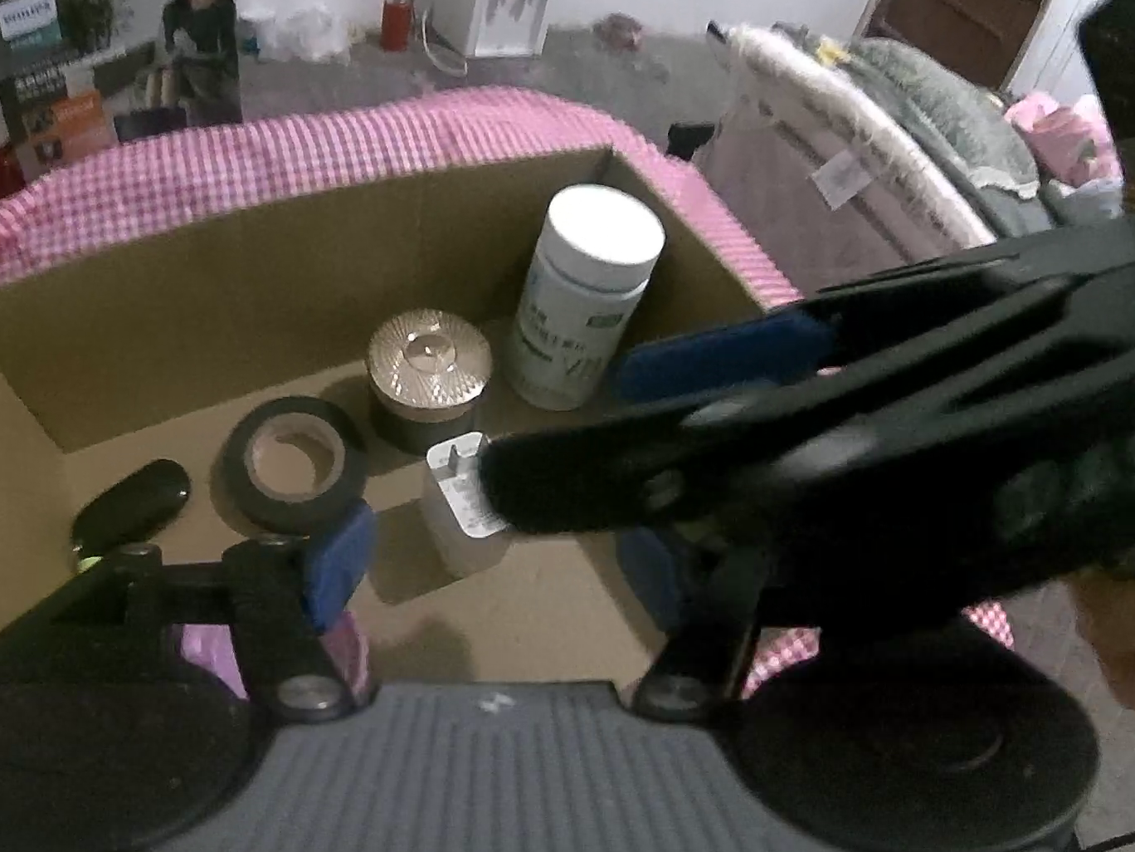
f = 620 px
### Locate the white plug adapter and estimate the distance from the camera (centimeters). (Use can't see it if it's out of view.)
(460, 507), 23.8 centimeters

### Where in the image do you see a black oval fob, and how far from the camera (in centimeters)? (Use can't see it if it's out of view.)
(132, 507), 24.4 centimeters

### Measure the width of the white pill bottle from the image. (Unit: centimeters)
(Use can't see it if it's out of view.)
I'd estimate 5.3 centimeters.

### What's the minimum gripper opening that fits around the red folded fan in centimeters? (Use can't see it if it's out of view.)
can't see it

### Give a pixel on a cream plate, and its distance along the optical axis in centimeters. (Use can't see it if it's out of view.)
can't see it

